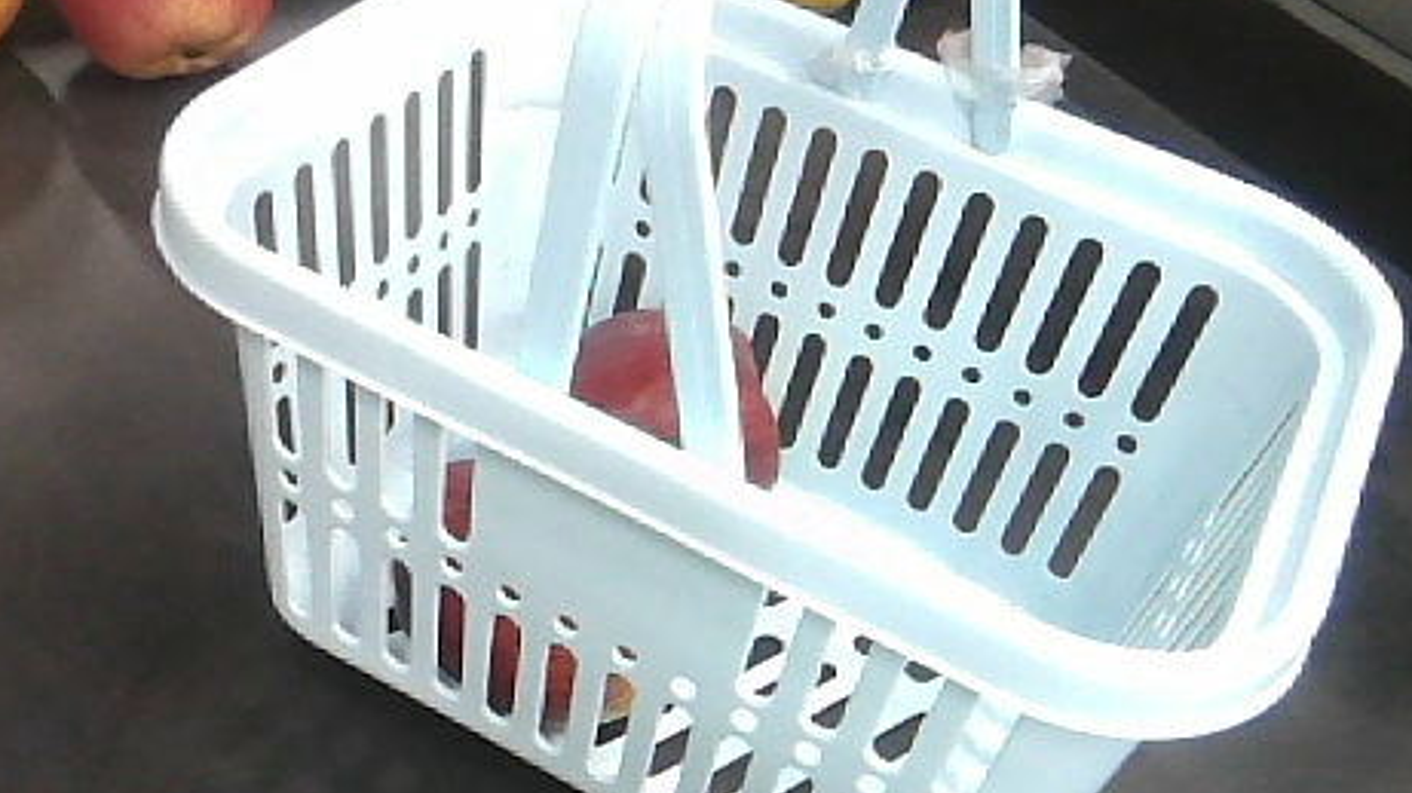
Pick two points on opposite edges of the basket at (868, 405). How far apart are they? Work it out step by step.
True span ≈ 27.2 cm
Endpoints: (254, 65), (1306, 648)
Apparent span = √((1306 − 254)² + (648 − 65)²) = 1203 px
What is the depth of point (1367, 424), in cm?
34.9
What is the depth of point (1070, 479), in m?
0.449
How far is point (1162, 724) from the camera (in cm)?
28.5
